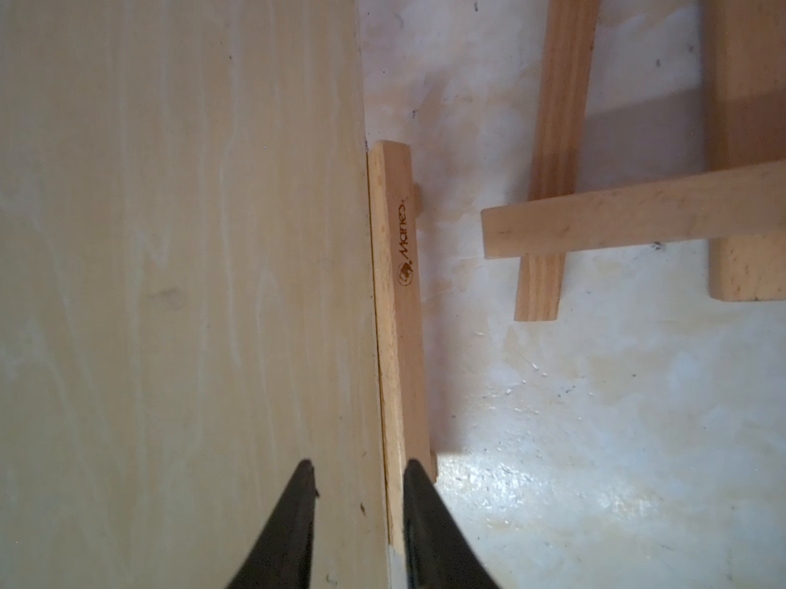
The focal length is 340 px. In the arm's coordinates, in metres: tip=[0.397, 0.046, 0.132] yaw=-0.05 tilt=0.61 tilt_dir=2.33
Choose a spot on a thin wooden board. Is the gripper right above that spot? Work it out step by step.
Thin wooden board: at (696, 206)
Going straight down, the gripper lands at: (446, 373)
Error right in the picture ~ 0.092 m
Error up in the picture ~ 0.079 m
Picture right, in the arm's axes = (cos(yaw), sin(yaw)) = (cos(-0.05), sin(-0.05)) = (0.999, -0.050)
Picture up, in the arm's axes = (-sin(yaw), cos(yaw)) = (0.050, 0.999)
Move = error right * picture right + error up * picture up = 0.092 * (0.999, -0.050) + 0.079 * (0.050, 0.999) = (0.096, 0.074) m
New position = tip + move = (0.397, 0.046) + (0.096, 0.074) = (0.493, 0.120) m
Distance to move = sqrt(0.096**2 + 0.074**2) = 0.121 m
Lined up (within 0.02 m)? 0.121 >= 0.02, so no
